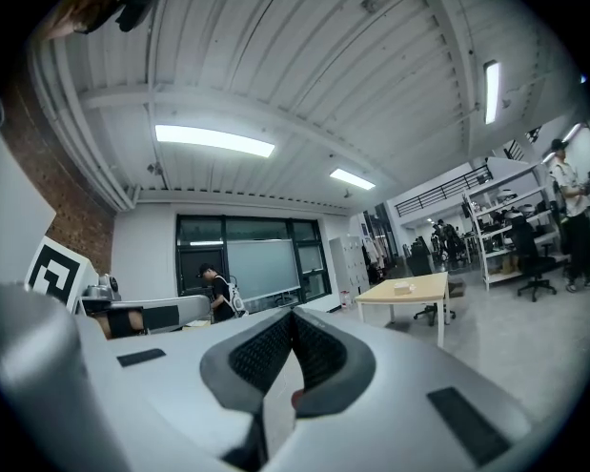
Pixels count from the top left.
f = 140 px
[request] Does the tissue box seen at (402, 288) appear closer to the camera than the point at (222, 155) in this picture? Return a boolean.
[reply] True
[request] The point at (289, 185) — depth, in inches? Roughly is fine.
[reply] About 110 inches
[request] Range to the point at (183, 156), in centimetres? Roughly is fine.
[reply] About 151 centimetres
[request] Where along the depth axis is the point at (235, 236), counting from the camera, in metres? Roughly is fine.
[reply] About 2.96 metres
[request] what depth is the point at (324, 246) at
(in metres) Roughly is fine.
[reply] About 3.93 metres
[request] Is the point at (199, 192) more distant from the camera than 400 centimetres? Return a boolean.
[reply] False
